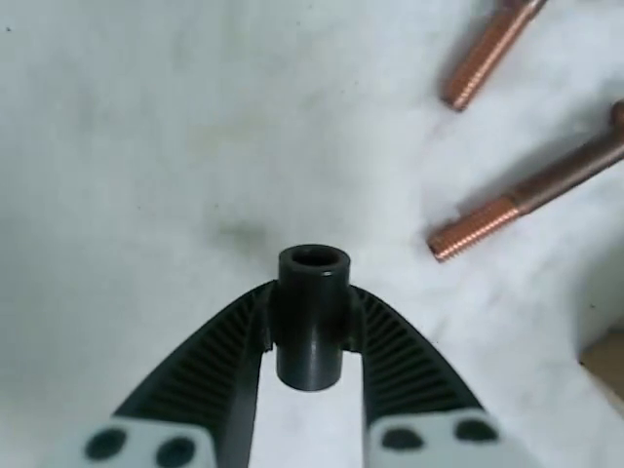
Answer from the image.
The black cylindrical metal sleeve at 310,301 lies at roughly 5 inches from the camera.
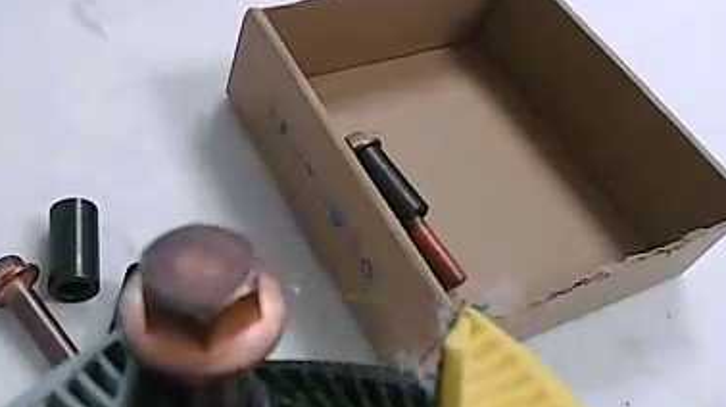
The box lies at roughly 18 inches from the camera.
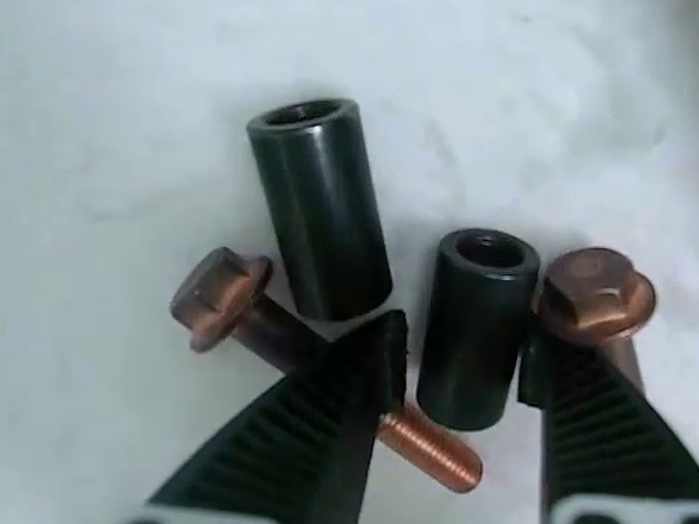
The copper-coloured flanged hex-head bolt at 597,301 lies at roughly 4 inches from the camera.
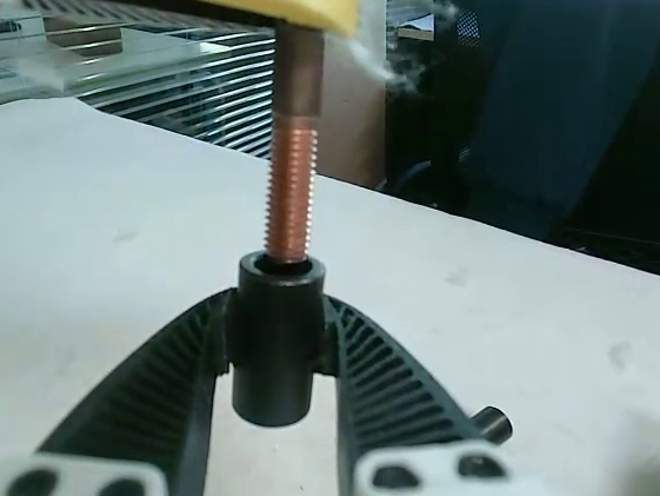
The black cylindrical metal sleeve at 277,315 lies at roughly 5 inches from the camera.
